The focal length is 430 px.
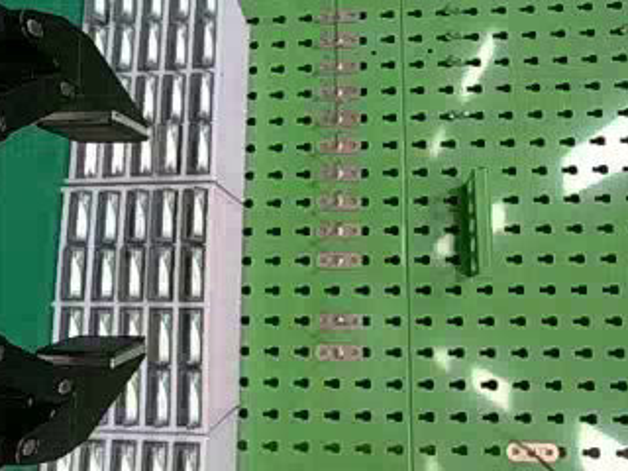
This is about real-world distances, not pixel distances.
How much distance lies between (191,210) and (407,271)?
35.2cm

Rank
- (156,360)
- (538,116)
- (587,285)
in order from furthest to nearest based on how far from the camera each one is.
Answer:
(538,116) > (587,285) > (156,360)

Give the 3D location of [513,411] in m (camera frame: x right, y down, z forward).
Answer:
(0.312, 0.276, 0.646)

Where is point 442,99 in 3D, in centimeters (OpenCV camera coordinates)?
(22.5, -23.8, 73.2)

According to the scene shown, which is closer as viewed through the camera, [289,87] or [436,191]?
[436,191]

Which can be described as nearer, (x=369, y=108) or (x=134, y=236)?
(x=134, y=236)

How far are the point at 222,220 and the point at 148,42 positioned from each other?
0.942ft

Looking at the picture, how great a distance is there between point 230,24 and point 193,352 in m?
0.501

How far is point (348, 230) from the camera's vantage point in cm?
71.4

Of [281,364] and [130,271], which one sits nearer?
[130,271]

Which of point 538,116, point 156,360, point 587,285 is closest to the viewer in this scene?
point 156,360

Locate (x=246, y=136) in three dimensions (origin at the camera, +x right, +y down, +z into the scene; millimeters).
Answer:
(-119, -176, 761)

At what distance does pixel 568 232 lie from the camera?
2.217 feet

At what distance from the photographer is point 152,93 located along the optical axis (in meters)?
0.620

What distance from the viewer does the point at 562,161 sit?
0.693 m

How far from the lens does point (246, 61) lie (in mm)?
763

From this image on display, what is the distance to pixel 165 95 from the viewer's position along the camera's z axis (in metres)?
0.619

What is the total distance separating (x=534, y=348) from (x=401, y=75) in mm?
511

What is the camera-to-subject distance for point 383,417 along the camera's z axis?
66.7cm

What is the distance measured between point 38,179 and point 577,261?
2.688 ft

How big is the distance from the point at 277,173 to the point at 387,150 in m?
0.198

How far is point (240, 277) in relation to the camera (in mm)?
713

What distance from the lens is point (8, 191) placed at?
0.525 metres
